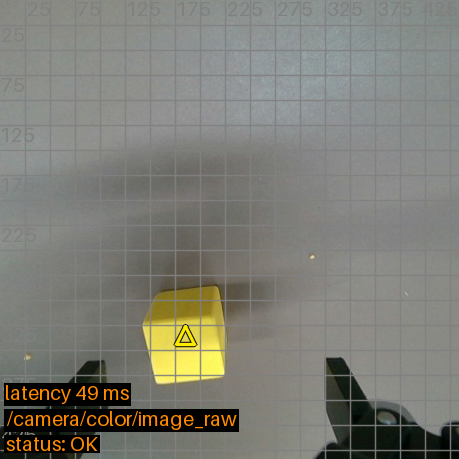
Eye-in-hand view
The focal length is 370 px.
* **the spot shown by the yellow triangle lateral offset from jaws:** 2.5 centimeters to the left
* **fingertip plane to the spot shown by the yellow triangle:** 8.0 centimeters
